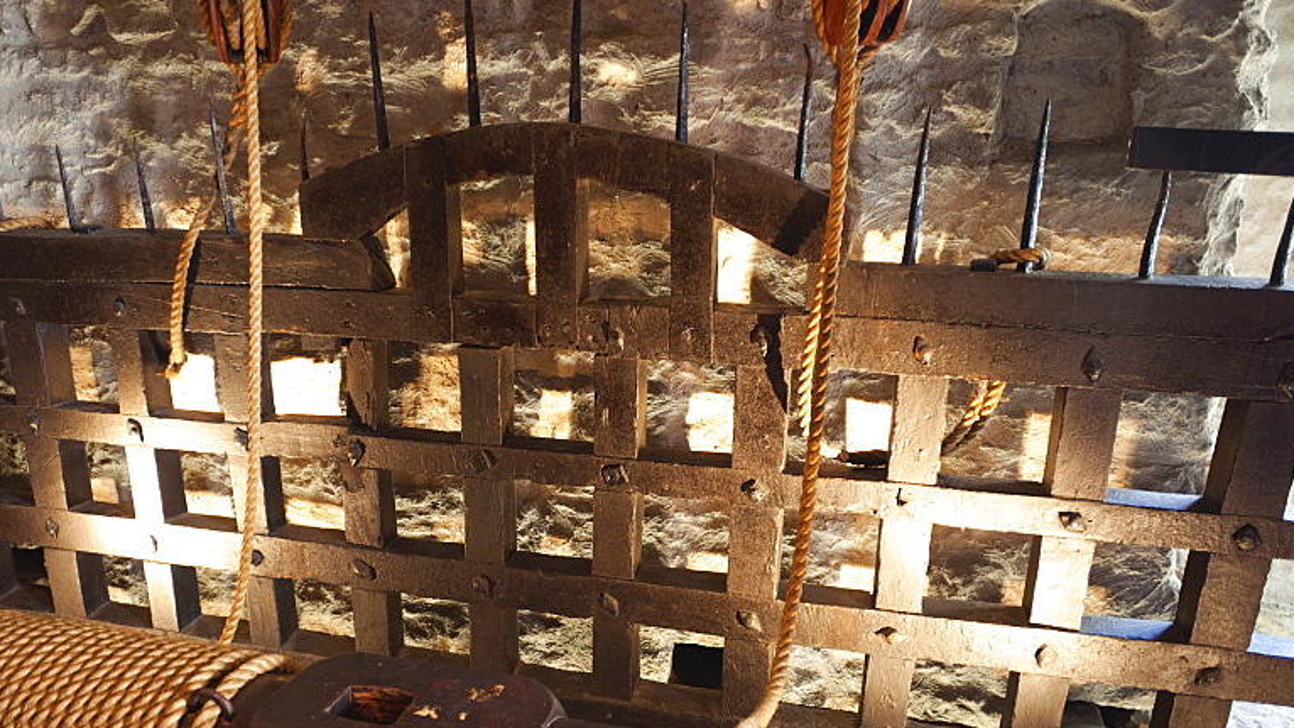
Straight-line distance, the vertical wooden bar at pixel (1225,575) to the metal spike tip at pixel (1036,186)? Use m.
They're about 0.754 m apart.
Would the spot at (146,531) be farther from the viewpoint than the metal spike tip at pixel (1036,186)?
yes
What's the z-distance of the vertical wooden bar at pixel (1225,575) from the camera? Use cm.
The vertical wooden bar at pixel (1225,575) sits about 194.6 cm away.
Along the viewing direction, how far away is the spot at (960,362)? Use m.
I'd say 1.949 m.
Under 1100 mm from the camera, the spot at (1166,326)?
no
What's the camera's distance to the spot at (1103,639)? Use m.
It's roughly 2.031 m from the lens.
